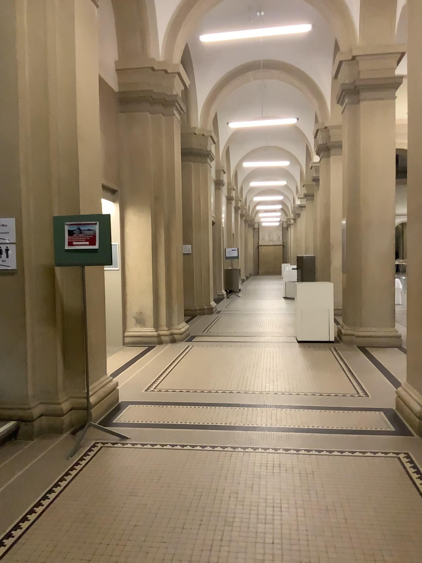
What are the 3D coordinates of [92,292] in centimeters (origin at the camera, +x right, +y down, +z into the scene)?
(-108, 11, 424)

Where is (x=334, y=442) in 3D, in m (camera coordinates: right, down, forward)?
(0.94, 1.25, 3.60)

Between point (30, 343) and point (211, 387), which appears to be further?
point (211, 387)

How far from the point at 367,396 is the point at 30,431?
3101mm

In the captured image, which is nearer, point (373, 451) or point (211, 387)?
point (373, 451)

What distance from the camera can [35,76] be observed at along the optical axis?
391 cm

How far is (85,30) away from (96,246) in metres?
2.06

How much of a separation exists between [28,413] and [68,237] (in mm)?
1514

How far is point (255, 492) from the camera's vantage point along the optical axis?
288 cm

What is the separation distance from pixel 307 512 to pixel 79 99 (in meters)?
3.70

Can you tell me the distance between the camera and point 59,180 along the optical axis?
404cm

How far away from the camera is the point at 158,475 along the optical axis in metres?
3.12

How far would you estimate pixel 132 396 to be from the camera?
15.6ft

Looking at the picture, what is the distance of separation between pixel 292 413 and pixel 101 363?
1.79 meters

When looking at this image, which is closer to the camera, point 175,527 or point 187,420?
point 175,527

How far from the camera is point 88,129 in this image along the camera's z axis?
4.25 meters

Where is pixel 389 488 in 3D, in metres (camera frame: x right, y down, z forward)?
(1.10, 1.29, 2.90)

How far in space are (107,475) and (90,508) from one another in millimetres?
400

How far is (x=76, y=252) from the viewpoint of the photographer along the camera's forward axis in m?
3.67

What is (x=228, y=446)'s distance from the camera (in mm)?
3562

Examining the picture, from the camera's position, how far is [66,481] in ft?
10.0

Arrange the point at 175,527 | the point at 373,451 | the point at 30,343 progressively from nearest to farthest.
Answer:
the point at 175,527 → the point at 373,451 → the point at 30,343

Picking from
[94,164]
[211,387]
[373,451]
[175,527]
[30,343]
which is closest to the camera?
[175,527]
